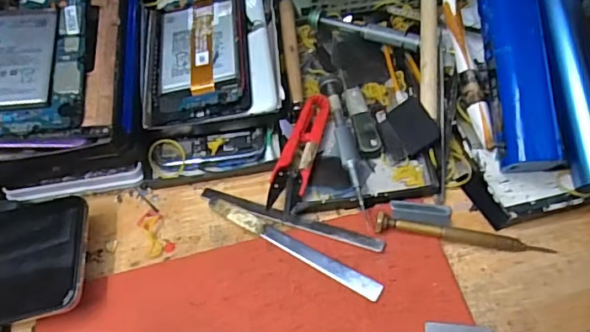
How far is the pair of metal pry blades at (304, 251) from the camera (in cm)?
33.9
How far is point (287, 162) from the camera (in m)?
0.352
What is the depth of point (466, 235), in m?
0.322
